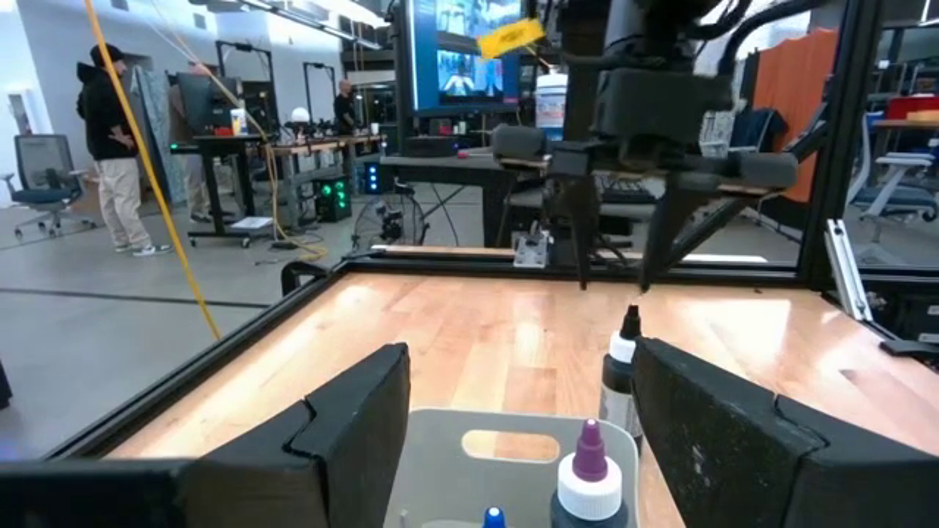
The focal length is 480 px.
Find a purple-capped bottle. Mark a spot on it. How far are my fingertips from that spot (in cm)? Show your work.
Where the fingertips would meet: at (517, 351), depth ≈ 11.0 cm
Purple-capped bottle: at (590, 470), depth ≈ 20.2 cm
Ahead = object depth − fingertip depth = 20.2 − 11.0 = 9.2 cm
Right of the fingertips ≈ 4.0 cm
Down from the fingertips ≈ 6.7 cm
Straight-line distance = √(ahead² + right² + down²) = √(9.2² + 4.0² + 6.7²) = 12.1 cm
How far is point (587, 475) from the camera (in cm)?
20.3
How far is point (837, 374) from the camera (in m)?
0.470
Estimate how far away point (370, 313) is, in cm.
63.1
